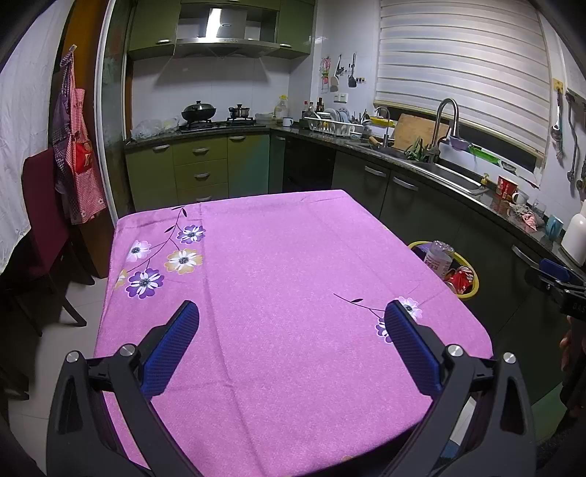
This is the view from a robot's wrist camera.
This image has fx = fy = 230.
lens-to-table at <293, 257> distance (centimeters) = 41
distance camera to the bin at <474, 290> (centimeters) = 41
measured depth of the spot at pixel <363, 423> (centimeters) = 17
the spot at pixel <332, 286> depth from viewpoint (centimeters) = 35
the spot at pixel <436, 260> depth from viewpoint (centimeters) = 43
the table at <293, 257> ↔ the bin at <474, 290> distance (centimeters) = 45
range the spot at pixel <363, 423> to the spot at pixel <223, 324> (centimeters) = 21
